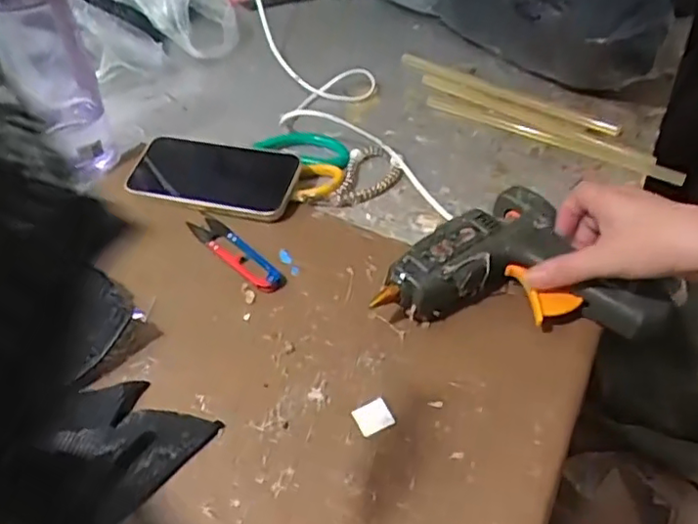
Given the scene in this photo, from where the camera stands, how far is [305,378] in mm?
425

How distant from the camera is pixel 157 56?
726 millimetres

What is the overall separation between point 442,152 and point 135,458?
0.393 metres

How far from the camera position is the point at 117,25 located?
2.277ft

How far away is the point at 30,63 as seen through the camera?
650mm

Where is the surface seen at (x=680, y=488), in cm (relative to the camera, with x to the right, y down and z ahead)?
(51.0, 34.8, 94.7)

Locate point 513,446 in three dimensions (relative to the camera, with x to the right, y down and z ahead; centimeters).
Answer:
(10.4, 11.6, 38.9)

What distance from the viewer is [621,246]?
41.2 centimetres

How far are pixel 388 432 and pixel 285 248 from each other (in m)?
0.188

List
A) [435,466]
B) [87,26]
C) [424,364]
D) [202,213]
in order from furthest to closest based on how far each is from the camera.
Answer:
1. [87,26]
2. [202,213]
3. [424,364]
4. [435,466]

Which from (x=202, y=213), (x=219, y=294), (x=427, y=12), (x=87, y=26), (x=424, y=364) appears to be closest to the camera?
(x=424, y=364)

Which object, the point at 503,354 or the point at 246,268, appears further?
the point at 246,268

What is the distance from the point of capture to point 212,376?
1.405ft

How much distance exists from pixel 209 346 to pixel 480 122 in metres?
0.375

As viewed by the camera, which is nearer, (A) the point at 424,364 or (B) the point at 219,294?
(A) the point at 424,364

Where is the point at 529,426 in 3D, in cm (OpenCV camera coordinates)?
(11.7, 10.7, 39.9)

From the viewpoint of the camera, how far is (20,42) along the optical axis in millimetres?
642

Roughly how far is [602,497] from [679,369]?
0.230 m

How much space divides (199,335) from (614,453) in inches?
29.55

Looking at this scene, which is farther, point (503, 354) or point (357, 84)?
point (357, 84)

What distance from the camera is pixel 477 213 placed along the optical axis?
1.606 ft

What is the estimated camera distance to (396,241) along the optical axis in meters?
0.524

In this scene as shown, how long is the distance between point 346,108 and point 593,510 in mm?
713
